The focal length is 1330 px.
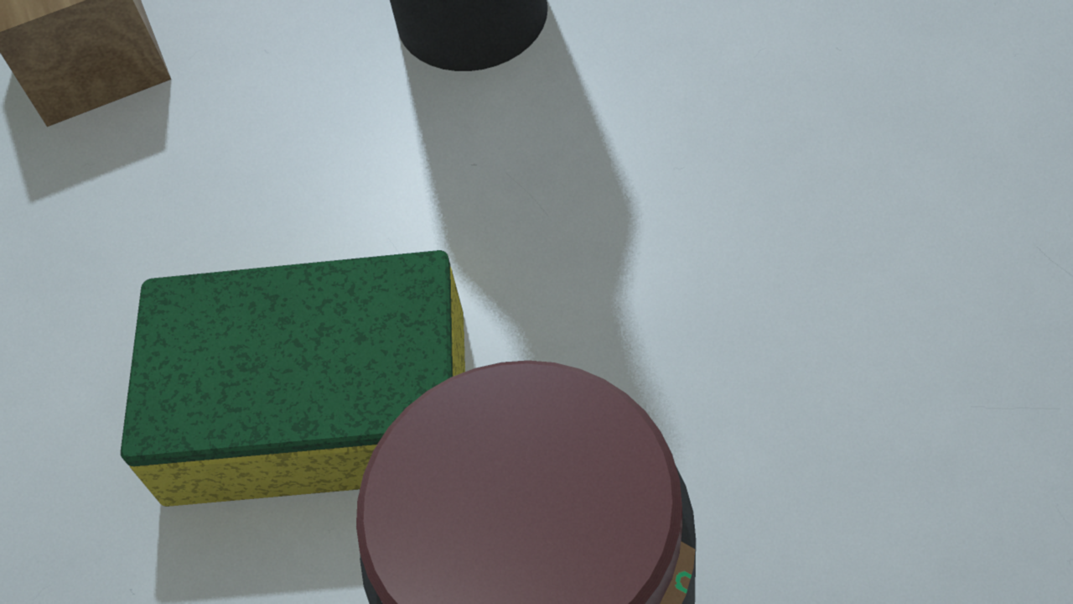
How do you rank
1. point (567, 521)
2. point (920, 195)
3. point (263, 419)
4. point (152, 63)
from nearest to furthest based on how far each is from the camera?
point (567, 521) < point (263, 419) < point (920, 195) < point (152, 63)

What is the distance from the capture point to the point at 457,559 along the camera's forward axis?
272 millimetres

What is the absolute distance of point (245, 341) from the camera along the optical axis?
1.341 ft

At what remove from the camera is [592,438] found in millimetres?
283

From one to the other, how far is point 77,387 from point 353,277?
0.356 feet

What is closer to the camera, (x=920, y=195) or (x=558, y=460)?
(x=558, y=460)

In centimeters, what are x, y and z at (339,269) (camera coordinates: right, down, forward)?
(-6.2, -1.0, 41.9)

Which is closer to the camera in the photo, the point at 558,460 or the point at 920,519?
the point at 558,460

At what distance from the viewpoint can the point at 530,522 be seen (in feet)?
0.90

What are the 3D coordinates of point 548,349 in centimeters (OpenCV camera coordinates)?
(0.4, 1.6, 43.9)

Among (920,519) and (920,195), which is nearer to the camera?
(920,519)

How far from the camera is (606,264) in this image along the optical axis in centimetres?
45.5

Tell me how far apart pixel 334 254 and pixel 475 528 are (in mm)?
212

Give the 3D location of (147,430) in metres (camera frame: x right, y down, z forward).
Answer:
(-0.115, 0.038, 0.395)

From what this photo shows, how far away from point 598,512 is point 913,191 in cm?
23.3

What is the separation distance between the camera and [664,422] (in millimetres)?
421

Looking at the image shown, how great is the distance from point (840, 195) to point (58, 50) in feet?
0.94

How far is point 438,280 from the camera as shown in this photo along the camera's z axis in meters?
0.41

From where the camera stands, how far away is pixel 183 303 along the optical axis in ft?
1.37

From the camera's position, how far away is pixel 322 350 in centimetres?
40.4

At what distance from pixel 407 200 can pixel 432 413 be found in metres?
0.20

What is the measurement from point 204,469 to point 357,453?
0.05 metres

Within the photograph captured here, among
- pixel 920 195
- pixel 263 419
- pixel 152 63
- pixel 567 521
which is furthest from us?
pixel 152 63
